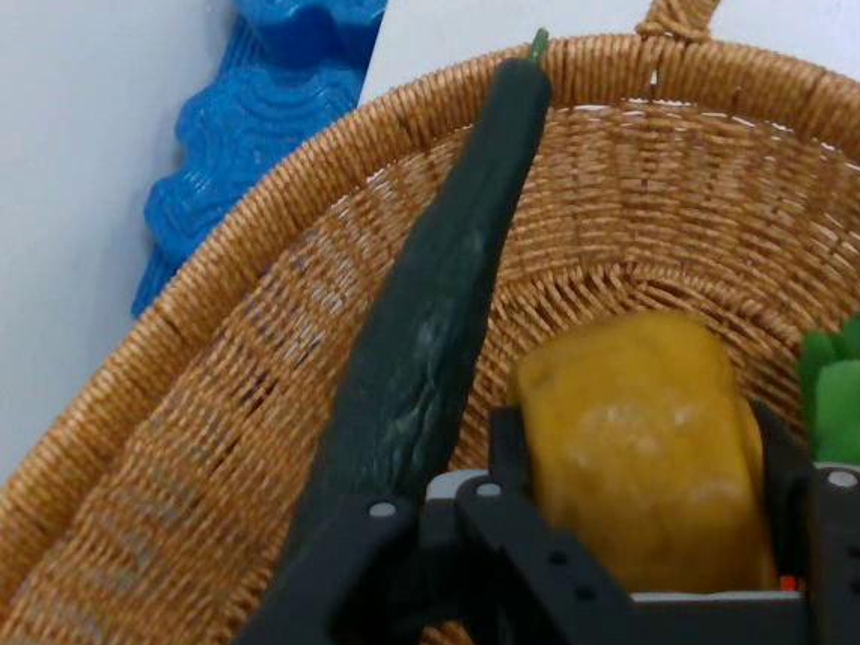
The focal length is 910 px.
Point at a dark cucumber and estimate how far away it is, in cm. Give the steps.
Pixel: (389, 436)
Opposite edges: (383, 284), (485, 320)
Span in pixels = sqrt((485 - 383)^2 + (320 - 284)^2) = 108 px
True span ≈ 3.0 cm
Distance from the camera = focal length * true span / span in pixels = 910 * 3.0 / 108 = 25.3 cm
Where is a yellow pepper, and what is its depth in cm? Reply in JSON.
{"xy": [640, 425], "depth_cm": 16.6}
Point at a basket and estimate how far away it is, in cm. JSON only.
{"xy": [731, 184], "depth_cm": 30.3}
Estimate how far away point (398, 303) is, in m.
0.245
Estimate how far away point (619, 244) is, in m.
0.325
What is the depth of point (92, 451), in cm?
27.1
